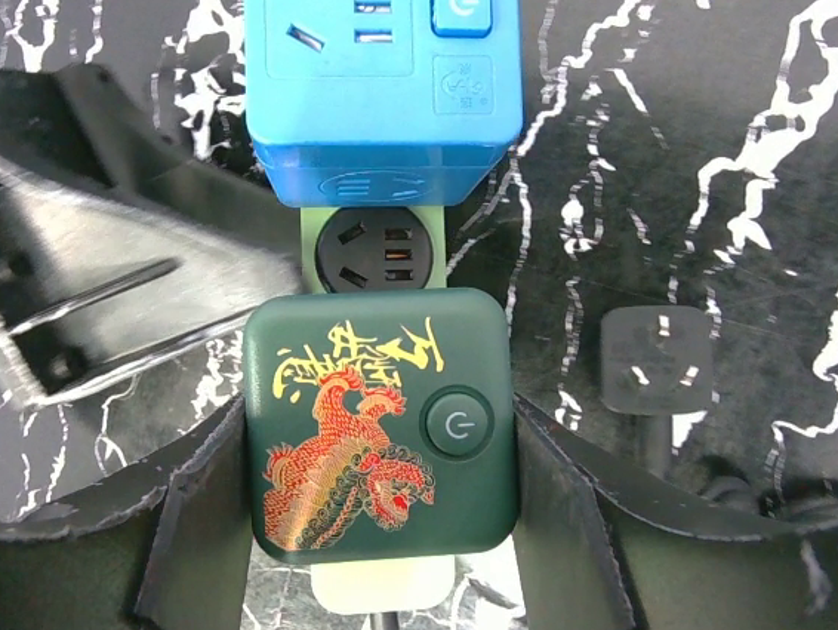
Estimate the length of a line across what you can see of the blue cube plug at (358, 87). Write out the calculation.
Real span ≈ 5.4 cm
Opposite edges: (247, 87), (520, 87)
Apparent span = 520 - 247 = 273 px
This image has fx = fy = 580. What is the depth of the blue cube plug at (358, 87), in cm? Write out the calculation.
Depth = focal length * real span / apparent span = 580 * 5.4 / 273 = 11.5 cm
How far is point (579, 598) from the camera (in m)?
0.089
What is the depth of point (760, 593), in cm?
5.0
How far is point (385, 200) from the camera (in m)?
0.161
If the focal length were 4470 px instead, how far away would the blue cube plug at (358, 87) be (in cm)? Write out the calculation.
Depth = focal length * real span / apparent span = 4470 * 5.4 / 273 = 88.4 cm
